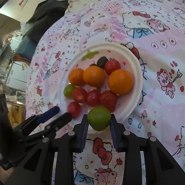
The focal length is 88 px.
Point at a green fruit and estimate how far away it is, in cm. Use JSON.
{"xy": [99, 118], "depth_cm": 10.4}
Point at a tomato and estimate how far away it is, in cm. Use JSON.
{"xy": [73, 109], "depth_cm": 17.4}
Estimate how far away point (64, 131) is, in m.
0.199
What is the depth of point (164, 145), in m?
0.082
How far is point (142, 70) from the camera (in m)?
0.141
